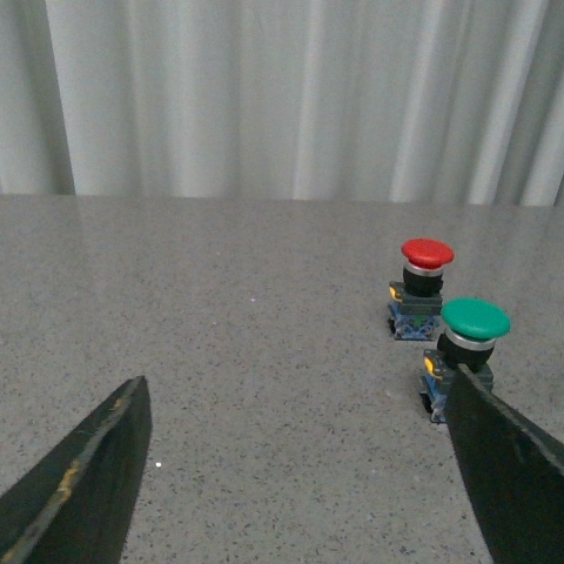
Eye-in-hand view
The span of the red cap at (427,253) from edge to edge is 36 millimeters.
